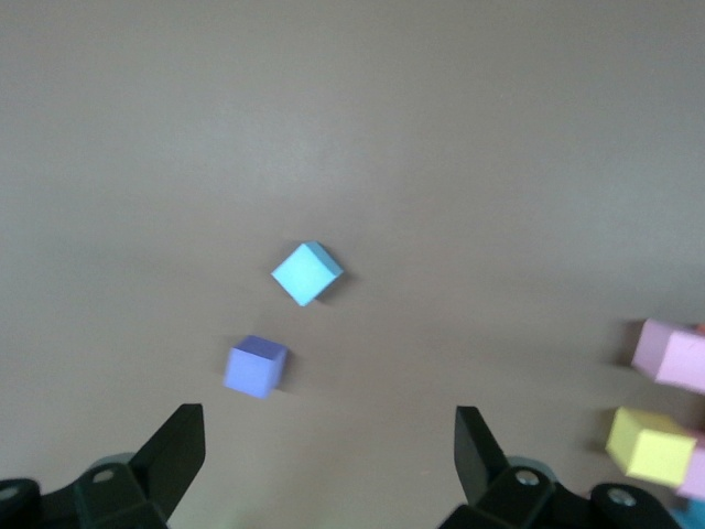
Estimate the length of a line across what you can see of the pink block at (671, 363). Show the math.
Actual size ≈ 6.7 cm
Opposite edges: (666, 383), (680, 328)
Size in the image = √((680 − 666)² + (383 − 328)²) = 57 px
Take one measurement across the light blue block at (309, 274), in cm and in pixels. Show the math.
Actual size ≈ 6.1 cm
Opposite edges: (291, 254), (323, 289)
Size in the image = √((323 − 291)² + (289 − 254)²) = 47 px
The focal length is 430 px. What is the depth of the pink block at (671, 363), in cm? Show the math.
Depth = focal length × actual size ÷ size in the image = 430 × 6.7 ÷ 57 = 50.5 cm
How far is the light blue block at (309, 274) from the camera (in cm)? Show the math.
Depth = focal length × actual size ÷ size in the image = 430 × 6.1 ÷ 47 = 55.8 cm
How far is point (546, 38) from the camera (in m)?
0.522
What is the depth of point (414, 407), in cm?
61.5
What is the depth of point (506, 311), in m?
0.576
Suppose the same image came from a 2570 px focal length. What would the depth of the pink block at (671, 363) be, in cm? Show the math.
Depth = focal length × actual size ÷ size in the image = 2570 × 6.7 ÷ 57 = 302.1 cm
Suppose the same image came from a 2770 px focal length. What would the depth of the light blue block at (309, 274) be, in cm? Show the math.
Depth = focal length × actual size ÷ size in the image = 2770 × 6.1 ÷ 47 = 359.5 cm
